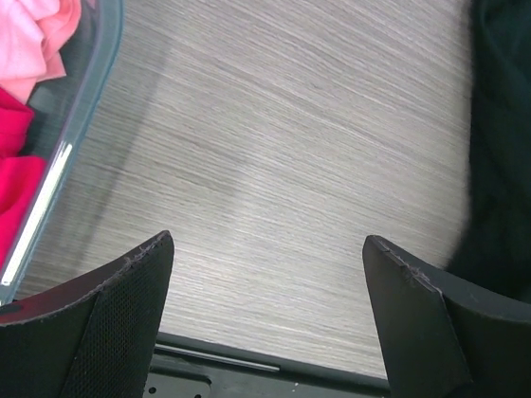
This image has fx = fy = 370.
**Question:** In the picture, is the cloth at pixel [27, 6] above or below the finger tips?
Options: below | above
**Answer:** above

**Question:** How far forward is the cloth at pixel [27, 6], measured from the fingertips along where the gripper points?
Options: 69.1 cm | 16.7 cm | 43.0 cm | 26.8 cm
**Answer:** 16.7 cm

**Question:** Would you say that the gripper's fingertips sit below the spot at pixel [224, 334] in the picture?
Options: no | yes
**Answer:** no

